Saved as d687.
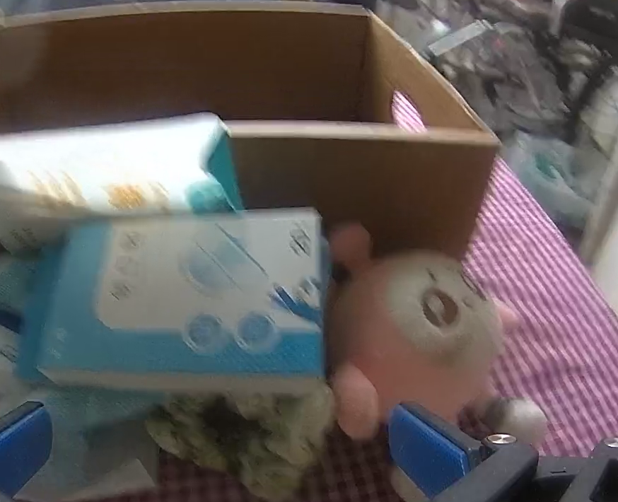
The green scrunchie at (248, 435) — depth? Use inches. 8.6 inches
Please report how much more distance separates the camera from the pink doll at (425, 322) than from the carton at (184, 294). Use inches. 1.2 inches
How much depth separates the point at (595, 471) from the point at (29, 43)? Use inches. 13.9 inches
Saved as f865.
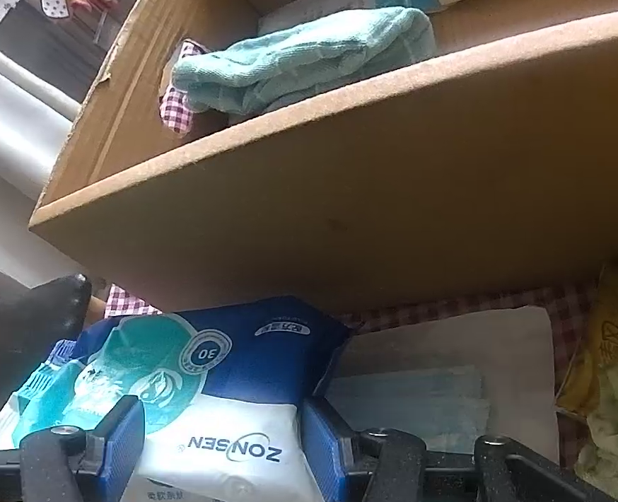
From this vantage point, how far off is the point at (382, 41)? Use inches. 9.1 inches
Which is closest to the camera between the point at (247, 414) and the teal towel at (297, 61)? the point at (247, 414)
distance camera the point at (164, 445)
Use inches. 5.2 inches
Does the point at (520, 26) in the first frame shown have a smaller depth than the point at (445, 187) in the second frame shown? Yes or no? no
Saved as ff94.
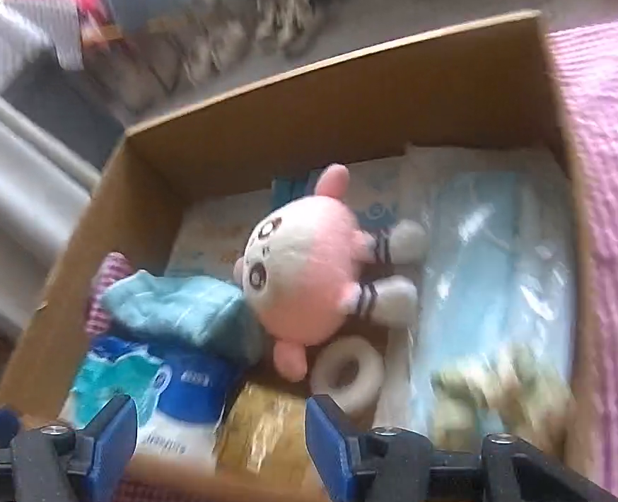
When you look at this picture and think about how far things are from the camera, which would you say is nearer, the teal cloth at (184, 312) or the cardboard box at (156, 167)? the teal cloth
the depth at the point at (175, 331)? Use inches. 14.2 inches
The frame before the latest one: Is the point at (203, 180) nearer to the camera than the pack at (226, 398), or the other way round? the pack at (226, 398)
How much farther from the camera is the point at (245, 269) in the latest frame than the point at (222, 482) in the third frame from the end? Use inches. 4.6 inches
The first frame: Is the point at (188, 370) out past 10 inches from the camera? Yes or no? no
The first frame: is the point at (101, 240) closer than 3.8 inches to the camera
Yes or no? no
